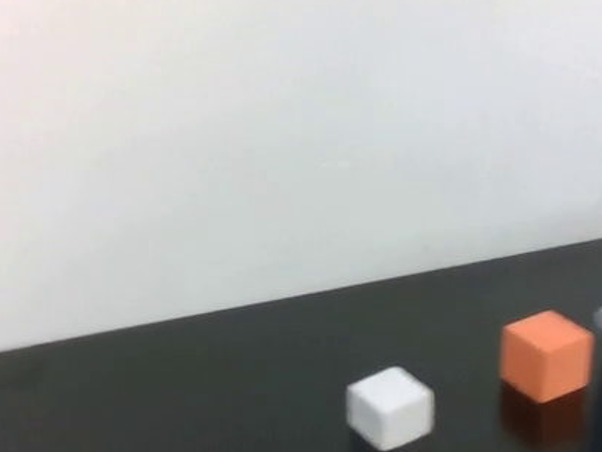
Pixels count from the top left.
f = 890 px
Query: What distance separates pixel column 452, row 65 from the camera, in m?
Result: ~0.66 m
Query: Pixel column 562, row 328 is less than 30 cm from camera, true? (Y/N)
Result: N
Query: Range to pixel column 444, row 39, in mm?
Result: ~650 mm
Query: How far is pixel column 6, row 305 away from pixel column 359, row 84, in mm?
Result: ~289 mm
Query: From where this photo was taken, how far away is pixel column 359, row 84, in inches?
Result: ~25 in
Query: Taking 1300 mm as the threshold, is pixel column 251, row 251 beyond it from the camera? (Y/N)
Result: N
